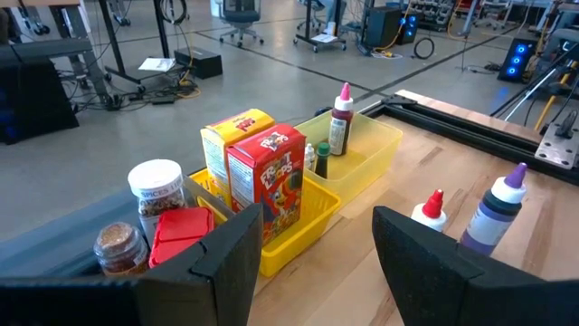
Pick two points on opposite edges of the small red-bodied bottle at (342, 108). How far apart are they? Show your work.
Real size: about 11.8 cm
Endpoints: (337, 155), (345, 82)
Size in the image = sqrt((345 - 337)^2 + (155 - 82)^2) = 73 px
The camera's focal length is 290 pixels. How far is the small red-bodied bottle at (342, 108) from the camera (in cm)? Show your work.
Depth = focal length * real size / size in the image = 290 * 11.8 / 73 = 46.9 cm
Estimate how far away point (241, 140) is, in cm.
29.3
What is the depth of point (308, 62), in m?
3.742
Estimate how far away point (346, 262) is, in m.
0.325
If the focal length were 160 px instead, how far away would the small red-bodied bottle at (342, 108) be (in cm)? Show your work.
Depth = focal length * real size / size in the image = 160 * 11.8 / 73 = 25.9 cm
